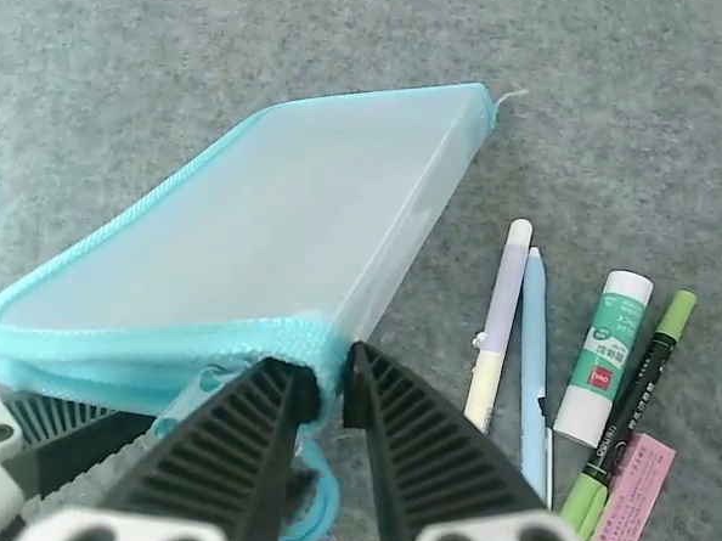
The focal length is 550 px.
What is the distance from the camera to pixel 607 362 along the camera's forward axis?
238mm

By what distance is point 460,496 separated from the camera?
0.084 metres

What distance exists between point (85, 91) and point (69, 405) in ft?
0.817

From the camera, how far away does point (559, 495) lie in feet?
0.795

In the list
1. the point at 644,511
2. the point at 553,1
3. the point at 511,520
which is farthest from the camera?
the point at 553,1

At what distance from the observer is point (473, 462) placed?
0.090m

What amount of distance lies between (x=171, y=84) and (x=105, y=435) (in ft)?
0.787

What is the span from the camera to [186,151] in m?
0.314

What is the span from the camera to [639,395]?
0.789ft

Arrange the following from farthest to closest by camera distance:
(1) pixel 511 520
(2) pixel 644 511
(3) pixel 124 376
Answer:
(2) pixel 644 511, (3) pixel 124 376, (1) pixel 511 520

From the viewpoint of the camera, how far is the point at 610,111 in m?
0.295

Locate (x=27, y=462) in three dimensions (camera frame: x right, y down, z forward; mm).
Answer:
(-87, 50, 145)

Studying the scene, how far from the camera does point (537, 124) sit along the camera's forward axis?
29.7 cm

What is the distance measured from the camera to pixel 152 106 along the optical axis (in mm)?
328

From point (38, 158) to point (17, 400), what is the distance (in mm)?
214

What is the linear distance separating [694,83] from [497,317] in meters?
0.175

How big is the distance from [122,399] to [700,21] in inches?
13.76

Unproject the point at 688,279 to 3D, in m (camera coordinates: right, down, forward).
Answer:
(0.159, 0.004, 0.263)

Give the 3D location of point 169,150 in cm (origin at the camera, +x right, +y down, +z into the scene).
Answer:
(-10.9, -6.8, 31.5)

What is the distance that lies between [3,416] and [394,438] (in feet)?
0.384

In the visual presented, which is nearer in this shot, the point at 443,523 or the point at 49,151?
the point at 443,523

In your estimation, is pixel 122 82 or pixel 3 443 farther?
pixel 122 82

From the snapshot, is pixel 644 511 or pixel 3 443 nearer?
pixel 3 443
